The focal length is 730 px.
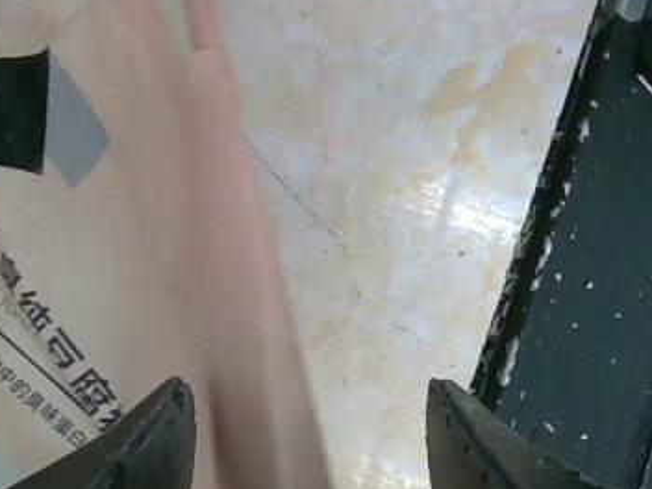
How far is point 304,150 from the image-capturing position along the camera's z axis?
273mm

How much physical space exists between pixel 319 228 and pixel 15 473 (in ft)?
0.434

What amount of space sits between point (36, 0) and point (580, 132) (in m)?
0.210

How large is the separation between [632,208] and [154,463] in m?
0.230

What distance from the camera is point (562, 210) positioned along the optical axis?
0.917 feet

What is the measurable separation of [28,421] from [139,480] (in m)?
0.115

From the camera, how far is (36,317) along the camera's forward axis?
0.625 ft

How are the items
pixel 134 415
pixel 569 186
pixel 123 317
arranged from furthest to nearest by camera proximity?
pixel 569 186, pixel 123 317, pixel 134 415

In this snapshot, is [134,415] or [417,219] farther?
[417,219]

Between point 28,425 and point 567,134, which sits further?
point 567,134

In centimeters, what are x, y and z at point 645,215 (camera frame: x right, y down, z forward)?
(12.3, -1.1, 28.2)

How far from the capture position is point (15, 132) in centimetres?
19.5

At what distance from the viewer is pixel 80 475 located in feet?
0.303

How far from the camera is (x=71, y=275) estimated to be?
18.9 cm

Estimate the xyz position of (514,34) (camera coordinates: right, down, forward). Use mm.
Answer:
(73, -81, 289)

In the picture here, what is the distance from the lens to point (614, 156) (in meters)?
0.285

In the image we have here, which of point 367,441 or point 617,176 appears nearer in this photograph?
point 367,441

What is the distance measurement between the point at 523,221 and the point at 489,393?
0.067 m

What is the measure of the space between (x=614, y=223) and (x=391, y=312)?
0.093 meters

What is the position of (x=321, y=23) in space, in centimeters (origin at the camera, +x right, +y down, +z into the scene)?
(-0.2, -8.3, 28.1)

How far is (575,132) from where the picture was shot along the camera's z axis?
286 millimetres

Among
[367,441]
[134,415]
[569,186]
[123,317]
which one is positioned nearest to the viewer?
[134,415]

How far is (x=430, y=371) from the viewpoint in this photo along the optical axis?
26.6 cm
